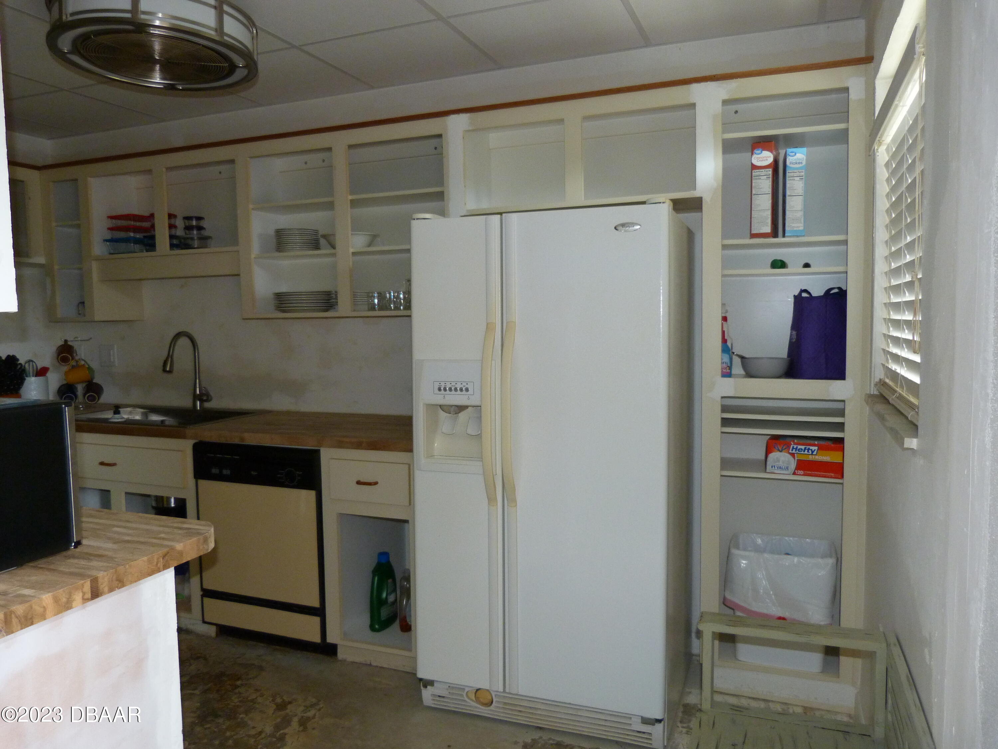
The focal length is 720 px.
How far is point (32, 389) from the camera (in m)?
3.546
